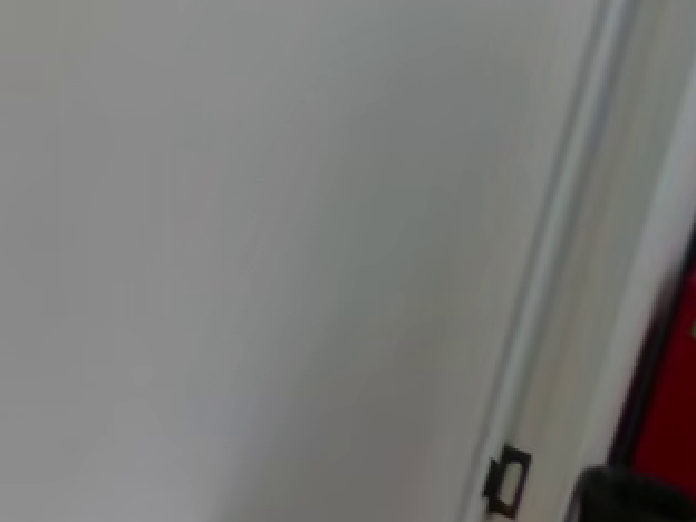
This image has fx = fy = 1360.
Operator: Estimate depth: pixel <161, 34>. [m] Answer in JSON.
Robot: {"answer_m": 0.55}
Operator: Estimate depth: pixel <656, 431>. [m] Answer in JSON.
Robot: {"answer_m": 3.04}
Operator: Estimate depth: pixel <652, 92>. [m] Answer in JSON.
Robot: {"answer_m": 2.16}
Operator: Estimate depth: pixel <496, 337>. [m] Answer in JSON.
Robot: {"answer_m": 1.32}
Operator: Estimate depth: pixel <623, 188>. [m] Answer in JSON.
Robot: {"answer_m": 2.20}
Operator: Estimate depth: pixel <172, 137>. [m] Answer in JSON.
Robot: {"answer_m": 0.58}
